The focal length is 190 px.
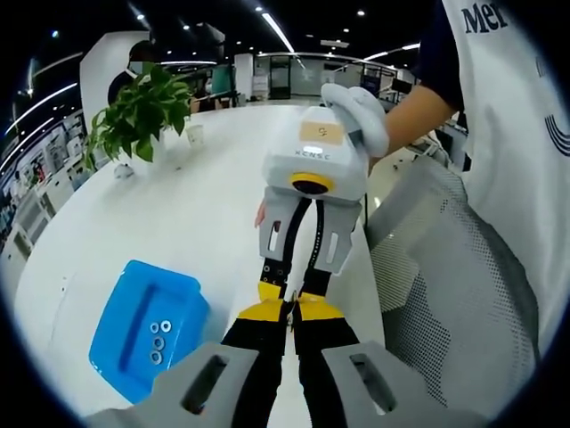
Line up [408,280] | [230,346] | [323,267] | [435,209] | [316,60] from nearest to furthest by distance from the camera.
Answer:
[230,346], [323,267], [435,209], [408,280], [316,60]

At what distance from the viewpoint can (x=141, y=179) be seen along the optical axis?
1.515ft

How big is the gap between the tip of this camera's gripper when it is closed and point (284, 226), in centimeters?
7.0

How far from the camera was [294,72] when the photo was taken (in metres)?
4.83

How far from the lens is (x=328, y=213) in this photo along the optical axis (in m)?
0.16

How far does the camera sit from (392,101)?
3.93 metres

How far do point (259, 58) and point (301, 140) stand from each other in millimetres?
6777

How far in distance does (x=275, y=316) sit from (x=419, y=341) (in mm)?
216

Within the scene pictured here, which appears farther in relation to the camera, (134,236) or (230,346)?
(134,236)

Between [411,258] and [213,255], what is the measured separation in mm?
303

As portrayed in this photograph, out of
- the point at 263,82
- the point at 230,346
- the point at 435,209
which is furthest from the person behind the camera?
the point at 263,82

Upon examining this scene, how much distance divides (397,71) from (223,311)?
22.370 ft

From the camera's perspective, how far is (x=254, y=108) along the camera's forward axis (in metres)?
1.32

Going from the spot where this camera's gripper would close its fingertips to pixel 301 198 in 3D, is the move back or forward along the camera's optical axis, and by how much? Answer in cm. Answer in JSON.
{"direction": "forward", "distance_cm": 4.8}

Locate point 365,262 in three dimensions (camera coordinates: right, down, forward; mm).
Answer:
(115, 71, 258)

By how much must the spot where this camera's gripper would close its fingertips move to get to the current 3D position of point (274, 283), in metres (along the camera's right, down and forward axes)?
(-0.016, 0.002, 0.042)

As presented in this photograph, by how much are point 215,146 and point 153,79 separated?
35.0 cm

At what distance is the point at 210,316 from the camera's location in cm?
19.2

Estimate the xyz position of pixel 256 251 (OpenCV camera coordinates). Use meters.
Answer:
(-0.047, 0.054, 0.276)

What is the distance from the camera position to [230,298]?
0.705 feet

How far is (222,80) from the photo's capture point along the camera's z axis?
1279 mm

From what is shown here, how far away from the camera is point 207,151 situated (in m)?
0.59

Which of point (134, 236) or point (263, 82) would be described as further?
point (263, 82)

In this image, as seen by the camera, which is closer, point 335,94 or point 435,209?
point 335,94

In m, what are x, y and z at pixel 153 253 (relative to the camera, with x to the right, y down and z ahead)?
(-0.232, 0.066, 0.258)

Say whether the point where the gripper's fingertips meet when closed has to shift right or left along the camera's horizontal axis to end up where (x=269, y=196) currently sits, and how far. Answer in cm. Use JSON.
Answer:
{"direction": "left", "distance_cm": 2.1}

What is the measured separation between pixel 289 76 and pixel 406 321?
260.97 inches
